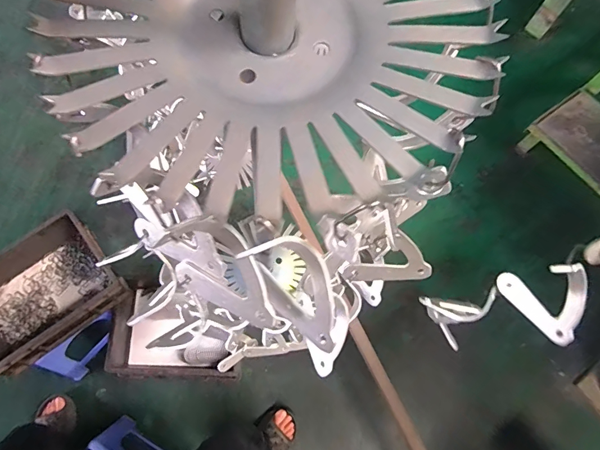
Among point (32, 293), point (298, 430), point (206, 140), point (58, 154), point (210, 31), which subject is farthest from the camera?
point (58, 154)

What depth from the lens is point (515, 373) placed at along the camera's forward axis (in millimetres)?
1287

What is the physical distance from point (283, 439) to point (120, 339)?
530mm

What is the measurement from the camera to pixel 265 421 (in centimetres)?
114.8

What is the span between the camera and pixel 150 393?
1184mm

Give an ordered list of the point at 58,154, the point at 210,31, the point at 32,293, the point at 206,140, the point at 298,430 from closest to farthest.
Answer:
the point at 206,140 → the point at 210,31 → the point at 32,293 → the point at 298,430 → the point at 58,154

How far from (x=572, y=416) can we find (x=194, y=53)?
4.911ft

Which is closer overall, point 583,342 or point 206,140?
point 206,140

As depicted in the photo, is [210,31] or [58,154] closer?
[210,31]

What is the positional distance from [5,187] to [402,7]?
1.676m

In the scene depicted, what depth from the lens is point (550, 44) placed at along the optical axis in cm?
175.4

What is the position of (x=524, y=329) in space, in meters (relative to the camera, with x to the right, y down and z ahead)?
(0.682, 0.319, 1.305)

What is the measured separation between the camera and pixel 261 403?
46.26 inches

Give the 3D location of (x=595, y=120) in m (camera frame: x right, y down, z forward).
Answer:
(0.836, -0.299, 1.234)

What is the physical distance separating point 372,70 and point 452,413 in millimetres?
1315

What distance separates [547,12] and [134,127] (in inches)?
78.92

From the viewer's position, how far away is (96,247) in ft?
3.414

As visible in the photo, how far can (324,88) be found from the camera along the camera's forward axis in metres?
0.190

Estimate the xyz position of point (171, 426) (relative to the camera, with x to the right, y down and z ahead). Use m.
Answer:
(-0.387, 0.604, 1.178)

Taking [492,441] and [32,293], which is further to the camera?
[492,441]

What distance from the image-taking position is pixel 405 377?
4.178ft

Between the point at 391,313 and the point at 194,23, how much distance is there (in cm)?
119.7

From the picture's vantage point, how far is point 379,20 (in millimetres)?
203
